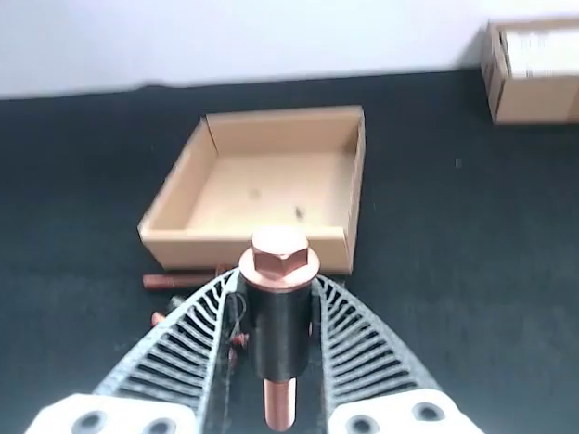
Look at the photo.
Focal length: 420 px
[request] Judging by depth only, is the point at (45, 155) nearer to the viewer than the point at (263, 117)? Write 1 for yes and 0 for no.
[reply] 0
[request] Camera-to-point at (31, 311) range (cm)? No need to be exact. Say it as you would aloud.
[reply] thirty-four centimetres
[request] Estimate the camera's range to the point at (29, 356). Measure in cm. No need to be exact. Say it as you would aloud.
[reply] thirty-one centimetres
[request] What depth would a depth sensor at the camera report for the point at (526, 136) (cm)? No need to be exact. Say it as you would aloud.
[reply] thirty-eight centimetres
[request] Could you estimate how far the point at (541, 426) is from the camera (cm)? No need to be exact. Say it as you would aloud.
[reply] twenty-three centimetres
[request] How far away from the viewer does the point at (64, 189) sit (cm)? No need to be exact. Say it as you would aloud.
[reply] forty-four centimetres
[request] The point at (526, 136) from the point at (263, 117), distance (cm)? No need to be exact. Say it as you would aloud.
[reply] twenty-four centimetres
